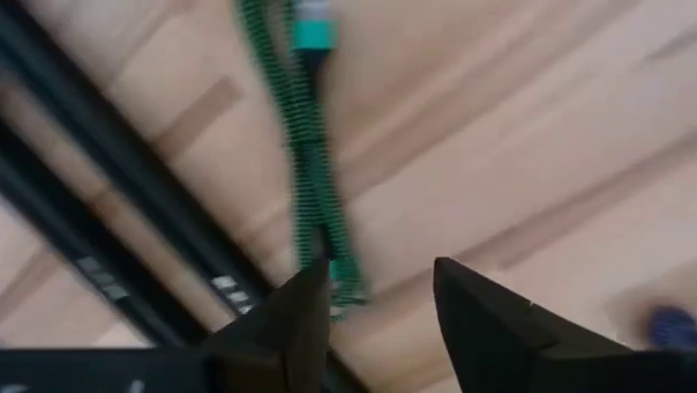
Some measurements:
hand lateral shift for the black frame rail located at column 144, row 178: Left by 10 centimetres.
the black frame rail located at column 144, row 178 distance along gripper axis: 7 centimetres.
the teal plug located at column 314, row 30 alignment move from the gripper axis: Left by 2 centimetres, up by 7 centimetres.
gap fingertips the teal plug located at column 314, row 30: 9 centimetres.
